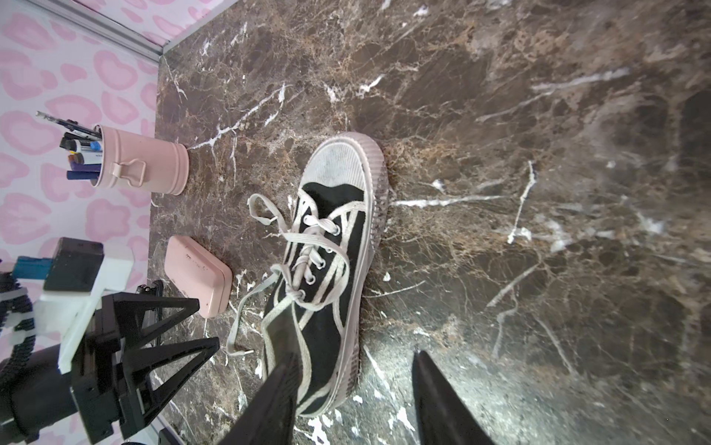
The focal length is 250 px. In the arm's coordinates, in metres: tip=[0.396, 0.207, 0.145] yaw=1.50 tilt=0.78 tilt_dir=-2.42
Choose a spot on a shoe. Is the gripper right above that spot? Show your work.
Shoe: pixel (326, 269)
Where the gripper would land: (444, 296)
Offset right in the picture ≈ -0.084 m
Offset up in the picture ≈ 0.020 m
Picture right, in the arm's axes = (cos(yaw), sin(yaw)) = (cos(1.50), sin(1.50)) = (0.071, 0.997)
Picture up, in the arm's axes = (-sin(yaw), cos(yaw)) = (-0.997, 0.071)
Move = offset right · picture right + offset up · picture up = -0.084 · (0.071, 0.997) + 0.020 · (-0.997, 0.071) = (-0.026, -0.082) m
Target = tip + move = (0.396, 0.207) + (-0.026, -0.082) = (0.370, 0.125) m
Distance to move = √((-0.026)² + (-0.082)²) = 0.086 m
Lined up (within 0.02 m)? 0.086 ≥ 0.02, so no
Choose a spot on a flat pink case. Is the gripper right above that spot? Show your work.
Flat pink case: pixel (196, 274)
Where the gripper would land: (444, 296)
Offset right in the picture ≈ -0.353 m
Offset up in the picture ≈ -0.006 m (measured parallel to the ground, though from here the point appears above the landing spot)
Picture right, in the arm's axes = (cos(yaw), sin(yaw)) = (cos(1.50), sin(1.50)) = (0.071, 0.997)
Picture up, in the arm's axes = (-sin(yaw), cos(yaw)) = (-0.997, 0.071)
Move = offset right · picture right + offset up · picture up = -0.353 · (0.071, 0.997) + (-0.006) · (-0.997, 0.071) = (-0.019, -0.352) m
Target = tip + move = (0.396, 0.207) + (-0.019, -0.352) = (0.377, -0.145) m
Distance to move = √((-0.019)² + (-0.352)²) = 0.353 m
Lined up (within 0.02 m)? 0.353 ≥ 0.02, so no
